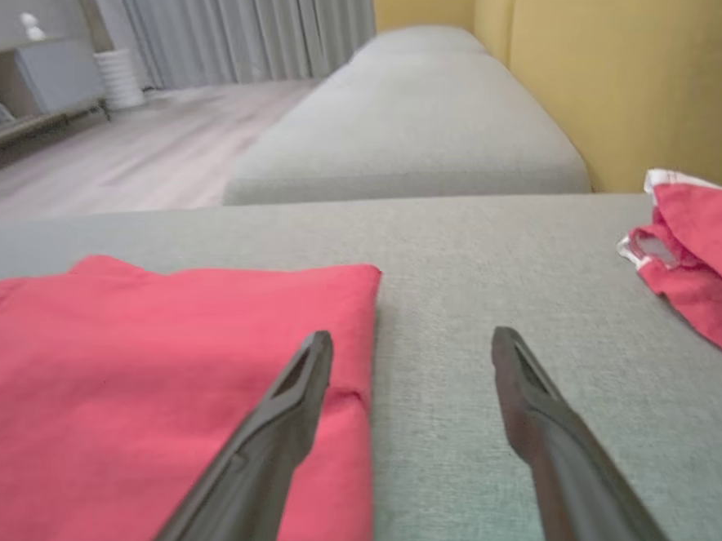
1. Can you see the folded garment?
Yep
